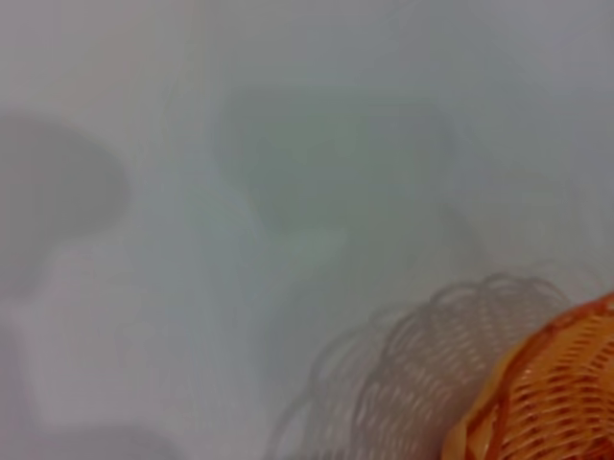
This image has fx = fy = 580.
### nearer the camera? point (602,262) or point (144,199)
Point (144,199).

### Range to point (381,246)?
23.5 cm.

### Depth of point (33,224) from the viewer?
16.4 cm.

